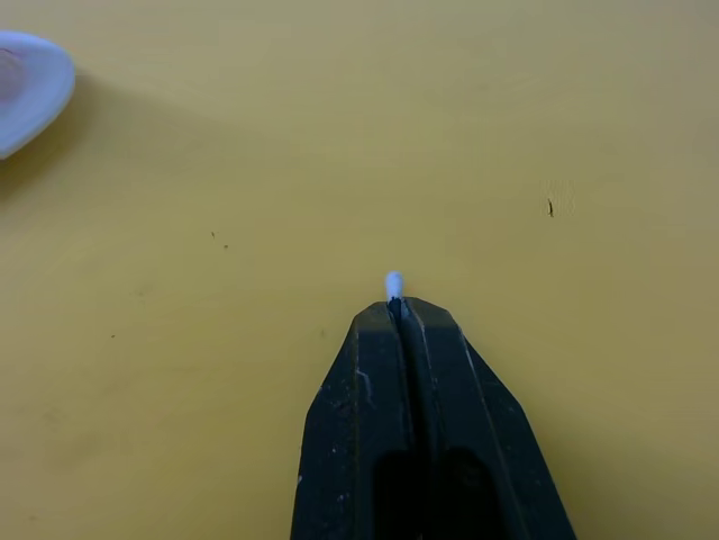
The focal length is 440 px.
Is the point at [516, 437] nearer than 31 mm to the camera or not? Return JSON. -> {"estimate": false}
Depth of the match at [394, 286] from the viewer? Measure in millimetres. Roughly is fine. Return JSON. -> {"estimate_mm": 104}
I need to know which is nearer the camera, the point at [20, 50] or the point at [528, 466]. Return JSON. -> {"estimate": "point at [528, 466]"}
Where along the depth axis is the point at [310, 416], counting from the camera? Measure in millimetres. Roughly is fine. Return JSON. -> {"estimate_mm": 67}
